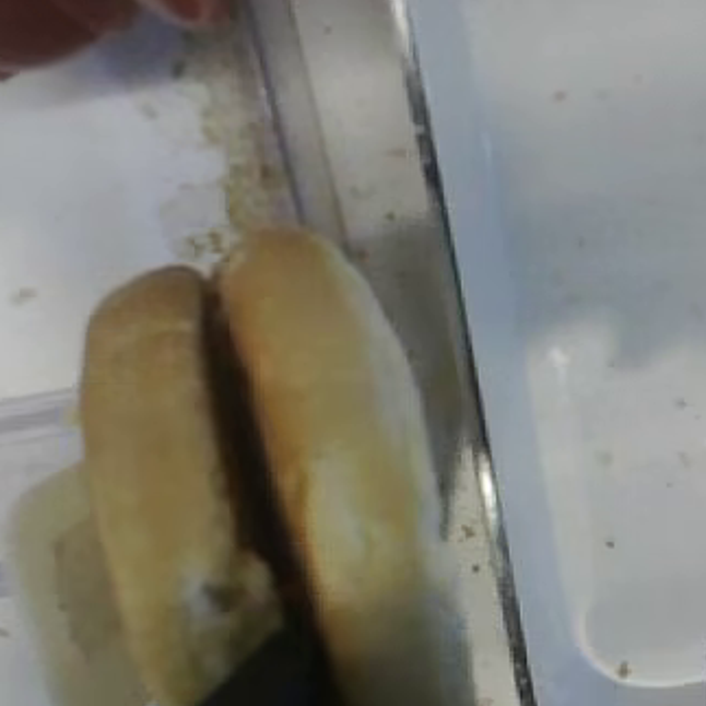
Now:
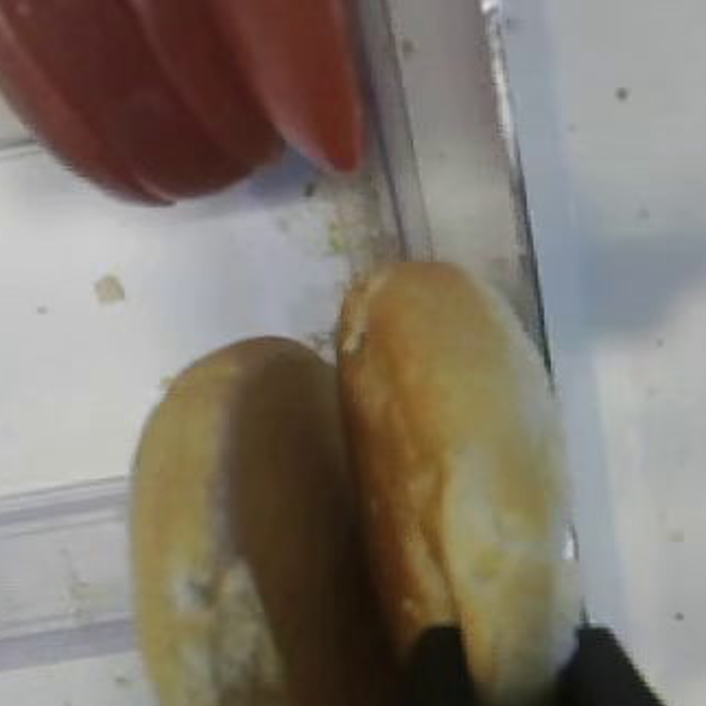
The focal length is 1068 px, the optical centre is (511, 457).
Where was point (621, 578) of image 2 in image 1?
[544, 504]
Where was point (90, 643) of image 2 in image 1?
out of view
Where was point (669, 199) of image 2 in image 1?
[586, 77]
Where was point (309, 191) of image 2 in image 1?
[177, 71]
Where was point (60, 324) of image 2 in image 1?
out of view
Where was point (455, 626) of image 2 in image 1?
moved
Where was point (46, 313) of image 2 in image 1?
out of view
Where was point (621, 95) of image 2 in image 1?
out of view
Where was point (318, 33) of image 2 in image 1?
out of view
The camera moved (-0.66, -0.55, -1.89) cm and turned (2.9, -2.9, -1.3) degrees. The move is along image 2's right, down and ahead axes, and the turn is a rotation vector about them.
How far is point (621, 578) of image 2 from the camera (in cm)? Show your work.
Same point in image 1: (544, 504)
Lens distortion: small
Corrected for the turn = (544, 504) rotated by (-2.9, 2.9, 1.3) degrees = (597, 560)
Parallax in x = 597 - 621 = -24 px
Pixels from centre = 597 - 511 = 86 px
Depth = (focal length * move right - pixels from centre * move ahead) / parallax = (1068 * (-0.66) - 86 * (-1.89)) / (-24) = (-704.88 - (-162.54)) / (-24) = -542.34 / (-24) = 22.6 cm
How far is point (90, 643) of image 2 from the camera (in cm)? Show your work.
Same point in image 1: out of view, so can't triangulate
Estimated depth ~ 23.0 cm
